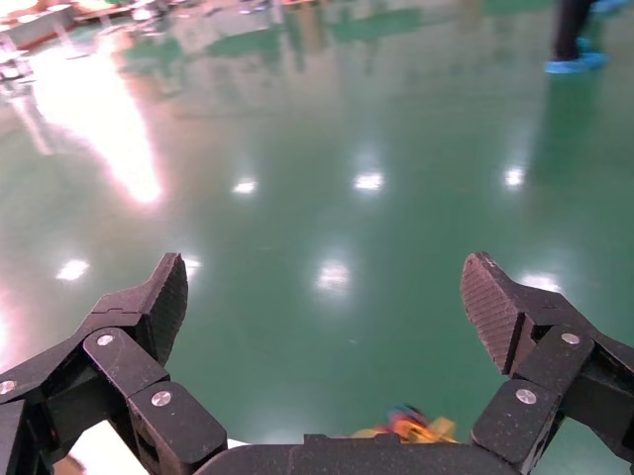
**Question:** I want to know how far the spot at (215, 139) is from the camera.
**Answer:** 2572 mm.

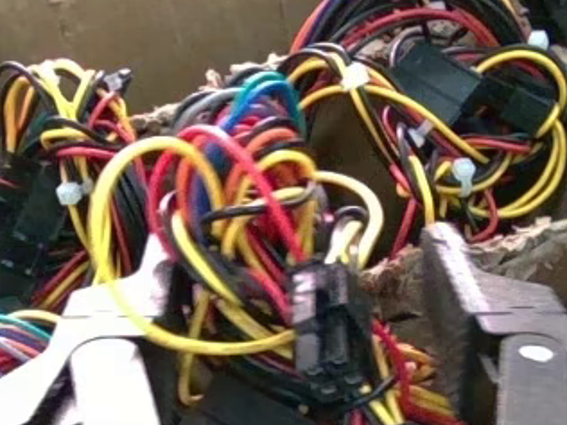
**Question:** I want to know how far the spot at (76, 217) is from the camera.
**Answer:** 197 mm.

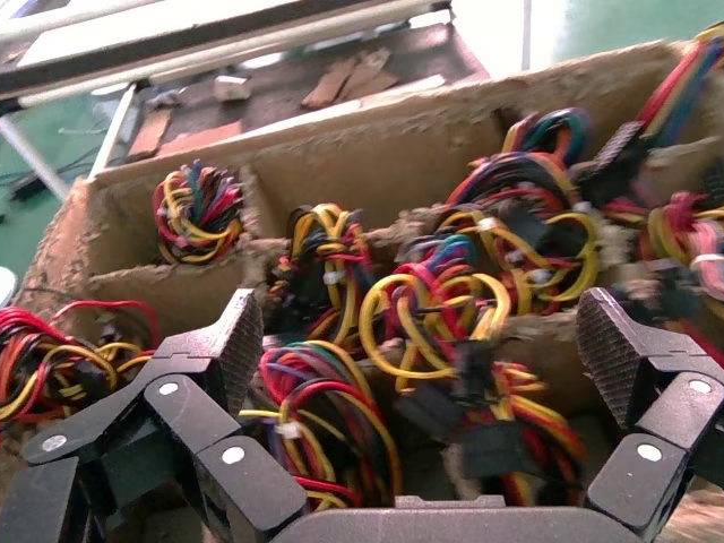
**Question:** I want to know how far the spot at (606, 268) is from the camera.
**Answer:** 232 mm.

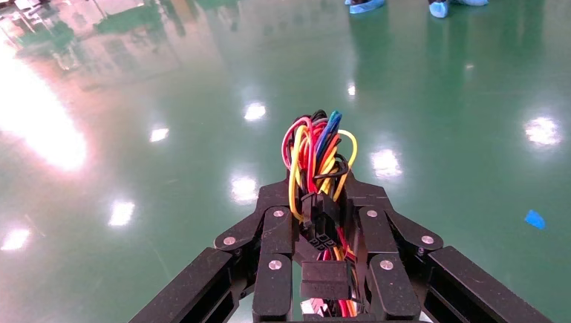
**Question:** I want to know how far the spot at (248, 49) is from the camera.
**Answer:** 2534 mm.

